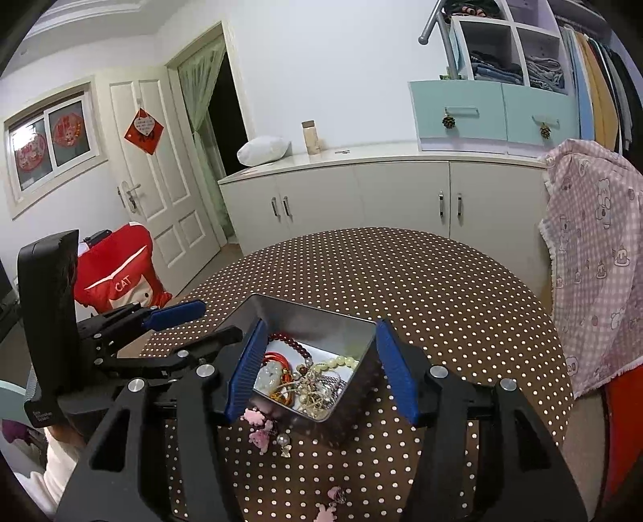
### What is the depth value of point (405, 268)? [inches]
That's 13.8 inches.

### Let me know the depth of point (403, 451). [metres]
Looks like 0.144 metres.

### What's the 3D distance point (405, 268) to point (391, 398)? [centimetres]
I get 20.6 centimetres.

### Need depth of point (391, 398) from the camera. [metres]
Its depth is about 0.190 metres.

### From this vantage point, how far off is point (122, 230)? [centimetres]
79.3 centimetres or so.

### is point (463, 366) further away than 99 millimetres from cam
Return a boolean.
true

